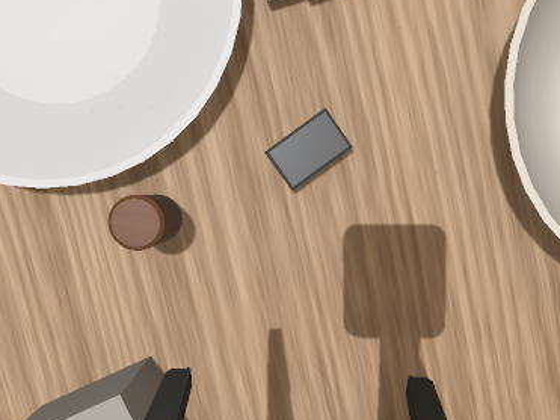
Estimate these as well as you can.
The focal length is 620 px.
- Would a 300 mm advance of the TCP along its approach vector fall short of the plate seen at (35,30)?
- no
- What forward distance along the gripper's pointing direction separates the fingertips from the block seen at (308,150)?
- ~127 mm
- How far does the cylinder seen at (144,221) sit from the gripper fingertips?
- ~102 mm
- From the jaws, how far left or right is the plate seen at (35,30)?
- left: 103 mm
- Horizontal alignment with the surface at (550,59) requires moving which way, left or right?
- right
